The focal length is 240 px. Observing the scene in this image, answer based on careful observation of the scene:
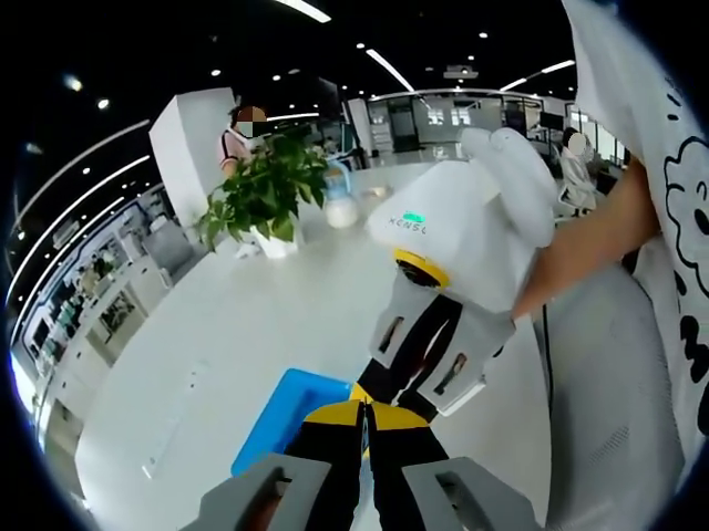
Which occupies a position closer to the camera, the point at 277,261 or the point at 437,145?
the point at 277,261

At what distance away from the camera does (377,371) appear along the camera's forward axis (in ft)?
0.501

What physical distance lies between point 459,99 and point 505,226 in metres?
6.327

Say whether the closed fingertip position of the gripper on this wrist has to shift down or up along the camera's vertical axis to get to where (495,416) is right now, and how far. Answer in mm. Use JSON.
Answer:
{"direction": "down", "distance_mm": 104}

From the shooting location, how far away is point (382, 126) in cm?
484.2

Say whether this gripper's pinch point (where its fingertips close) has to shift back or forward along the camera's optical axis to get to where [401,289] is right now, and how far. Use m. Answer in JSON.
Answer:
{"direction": "forward", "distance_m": 0.043}

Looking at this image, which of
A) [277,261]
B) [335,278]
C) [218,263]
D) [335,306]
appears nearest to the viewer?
[335,306]

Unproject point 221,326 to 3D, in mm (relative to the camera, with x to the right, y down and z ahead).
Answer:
(-351, 99, 477)

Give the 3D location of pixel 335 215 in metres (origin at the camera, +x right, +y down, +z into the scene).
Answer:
(-0.104, -0.226, 0.724)

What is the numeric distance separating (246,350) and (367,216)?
1.875 feet

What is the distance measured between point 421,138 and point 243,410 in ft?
20.339

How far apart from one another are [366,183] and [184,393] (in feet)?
3.955

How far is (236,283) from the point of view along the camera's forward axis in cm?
62.2

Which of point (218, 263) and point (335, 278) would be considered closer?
point (335, 278)

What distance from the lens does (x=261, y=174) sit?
47.3 centimetres

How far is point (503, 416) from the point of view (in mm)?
223

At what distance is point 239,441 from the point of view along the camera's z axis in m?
0.255

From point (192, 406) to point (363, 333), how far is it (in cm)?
36.6

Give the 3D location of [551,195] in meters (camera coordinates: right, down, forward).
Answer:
(0.071, -0.035, 0.065)

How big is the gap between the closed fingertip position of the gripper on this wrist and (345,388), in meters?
0.167

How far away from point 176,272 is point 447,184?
2.497 m

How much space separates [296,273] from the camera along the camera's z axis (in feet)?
1.915

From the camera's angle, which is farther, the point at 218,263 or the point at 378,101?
the point at 378,101

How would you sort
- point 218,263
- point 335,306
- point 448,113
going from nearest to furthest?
point 335,306 → point 218,263 → point 448,113

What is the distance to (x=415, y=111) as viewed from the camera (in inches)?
177.18

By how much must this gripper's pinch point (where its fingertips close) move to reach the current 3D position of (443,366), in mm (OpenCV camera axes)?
(42, -10, 13)

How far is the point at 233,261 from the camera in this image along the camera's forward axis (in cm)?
75.7
